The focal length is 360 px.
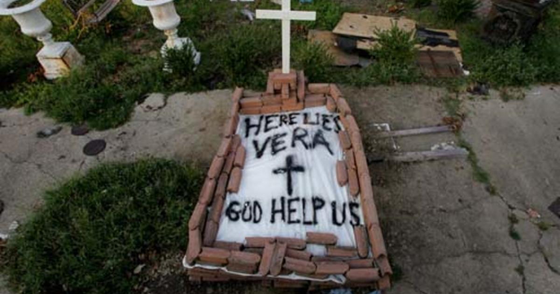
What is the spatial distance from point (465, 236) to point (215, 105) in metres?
3.27

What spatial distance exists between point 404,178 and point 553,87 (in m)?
2.78

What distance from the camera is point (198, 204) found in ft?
10.2

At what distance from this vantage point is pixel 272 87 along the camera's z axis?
384 cm

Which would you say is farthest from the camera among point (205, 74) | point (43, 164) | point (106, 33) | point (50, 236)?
point (106, 33)

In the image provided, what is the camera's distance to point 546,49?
521 cm

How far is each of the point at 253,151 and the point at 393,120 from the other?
196 centimetres

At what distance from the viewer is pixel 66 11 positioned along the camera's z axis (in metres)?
6.39

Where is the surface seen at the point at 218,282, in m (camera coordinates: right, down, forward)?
(-0.54, 1.19, 3.14)

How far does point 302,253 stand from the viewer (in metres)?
2.79

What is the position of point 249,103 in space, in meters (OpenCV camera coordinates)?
(-0.33, -0.47, 3.86)

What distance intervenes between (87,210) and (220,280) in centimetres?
149

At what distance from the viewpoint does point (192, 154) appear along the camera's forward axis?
417 centimetres

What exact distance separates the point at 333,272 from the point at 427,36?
14.6 ft

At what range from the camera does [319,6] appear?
628cm

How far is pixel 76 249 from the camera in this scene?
326 cm

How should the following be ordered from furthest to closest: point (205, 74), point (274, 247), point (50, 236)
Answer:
1. point (205, 74)
2. point (50, 236)
3. point (274, 247)

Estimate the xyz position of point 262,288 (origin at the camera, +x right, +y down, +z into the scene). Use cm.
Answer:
(-16, 123, 308)

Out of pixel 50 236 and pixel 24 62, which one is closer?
pixel 50 236

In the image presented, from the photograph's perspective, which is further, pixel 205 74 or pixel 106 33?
pixel 106 33

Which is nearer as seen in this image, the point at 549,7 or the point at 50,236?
the point at 50,236

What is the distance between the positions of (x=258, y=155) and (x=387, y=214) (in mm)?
1418

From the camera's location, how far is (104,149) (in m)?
4.29
